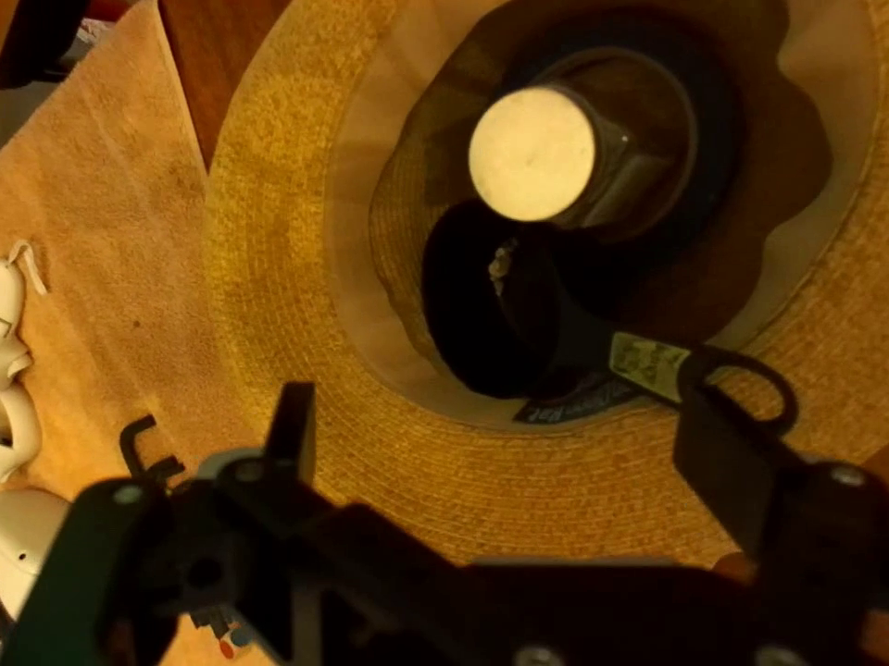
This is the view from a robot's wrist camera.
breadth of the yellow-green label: 15 mm.
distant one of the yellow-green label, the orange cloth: The orange cloth.
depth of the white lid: 220 mm.
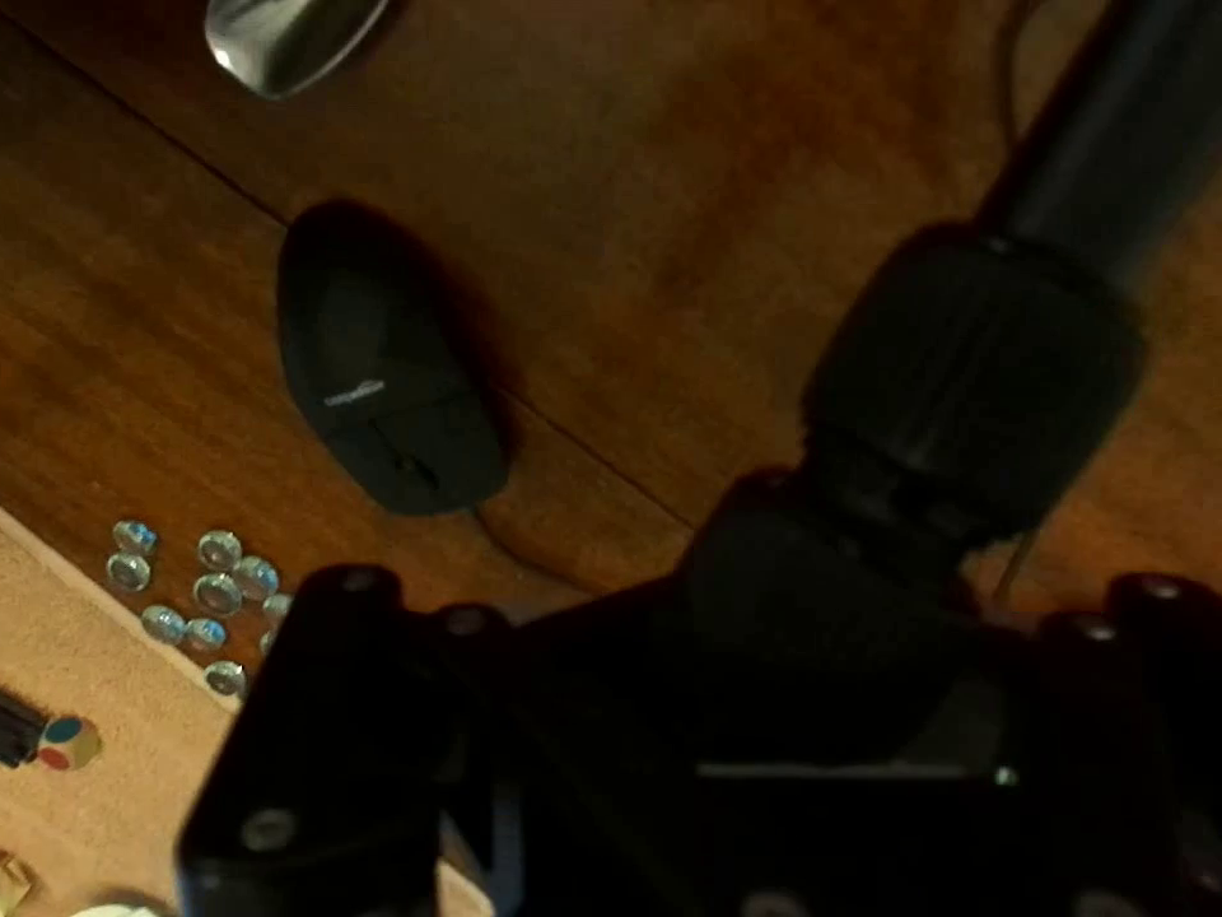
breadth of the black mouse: 57 mm.
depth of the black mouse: 277 mm.
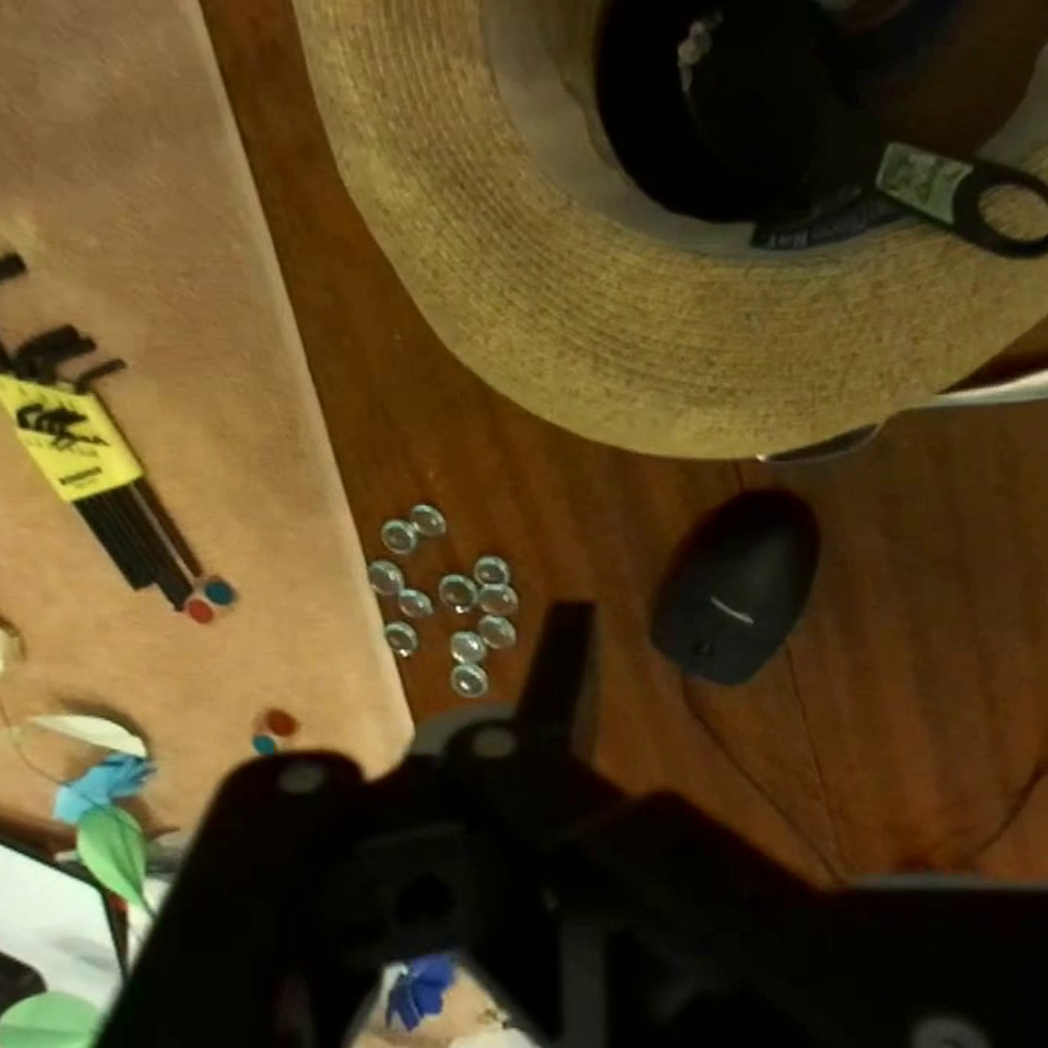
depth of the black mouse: 485 mm.
